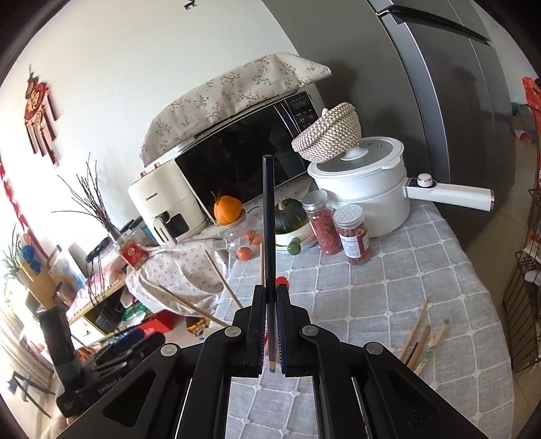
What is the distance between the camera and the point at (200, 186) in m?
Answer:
0.586 m
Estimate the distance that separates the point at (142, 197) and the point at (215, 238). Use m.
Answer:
0.302 m
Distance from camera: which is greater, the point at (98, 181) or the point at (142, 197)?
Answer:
The point at (98, 181)
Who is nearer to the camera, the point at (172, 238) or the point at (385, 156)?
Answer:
The point at (385, 156)
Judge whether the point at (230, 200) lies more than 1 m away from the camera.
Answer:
No
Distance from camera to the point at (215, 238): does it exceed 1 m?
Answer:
No
